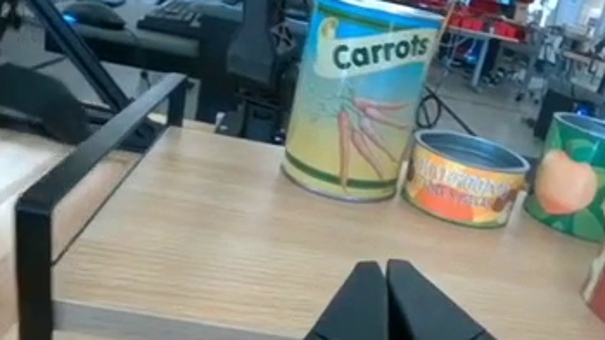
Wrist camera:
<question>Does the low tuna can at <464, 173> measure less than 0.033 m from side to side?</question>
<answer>nope</answer>
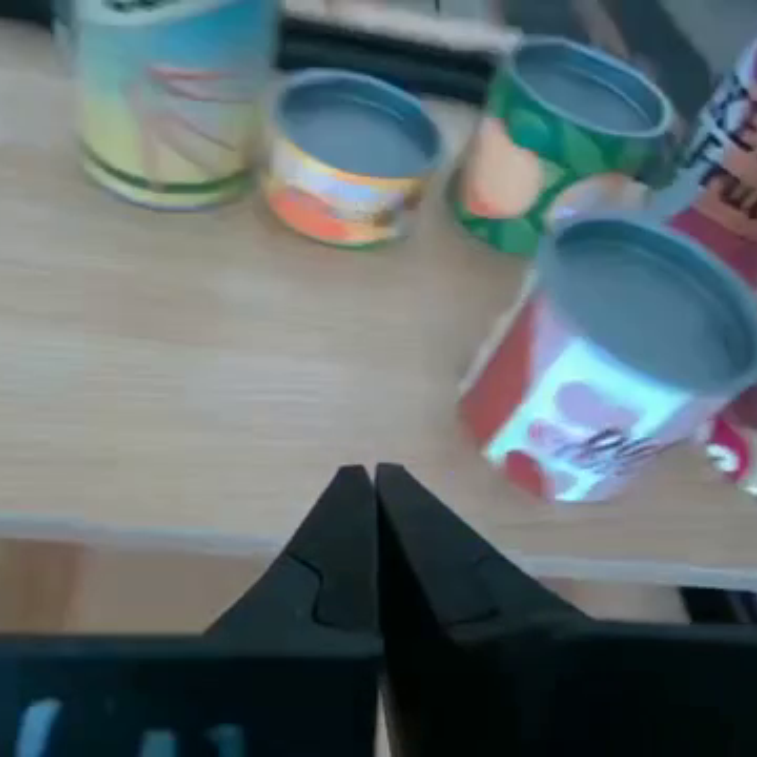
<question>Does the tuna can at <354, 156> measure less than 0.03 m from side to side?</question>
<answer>nope</answer>
